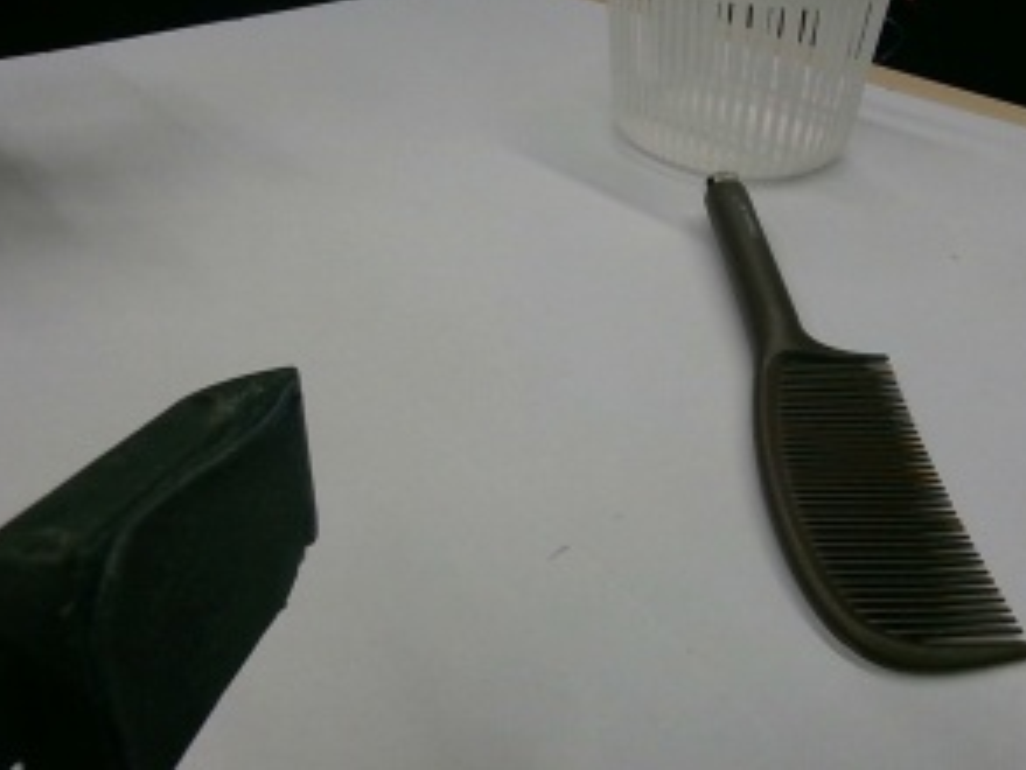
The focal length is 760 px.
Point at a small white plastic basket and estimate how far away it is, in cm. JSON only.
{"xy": [747, 8], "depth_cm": 31.5}
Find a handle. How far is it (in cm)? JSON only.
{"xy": [761, 295], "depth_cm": 26.7}
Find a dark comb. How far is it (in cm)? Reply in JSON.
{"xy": [877, 544], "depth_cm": 19.4}
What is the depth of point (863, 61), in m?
0.345
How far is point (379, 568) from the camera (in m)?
0.195
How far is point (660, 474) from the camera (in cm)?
22.1
